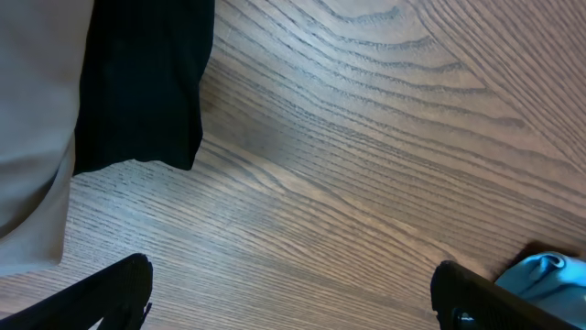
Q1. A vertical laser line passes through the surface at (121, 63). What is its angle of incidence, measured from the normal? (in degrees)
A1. 32

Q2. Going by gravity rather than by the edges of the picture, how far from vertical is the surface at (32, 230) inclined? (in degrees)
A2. 32

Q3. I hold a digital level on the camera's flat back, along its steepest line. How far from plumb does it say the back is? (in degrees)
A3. 63

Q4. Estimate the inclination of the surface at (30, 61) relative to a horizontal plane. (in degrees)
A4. 63

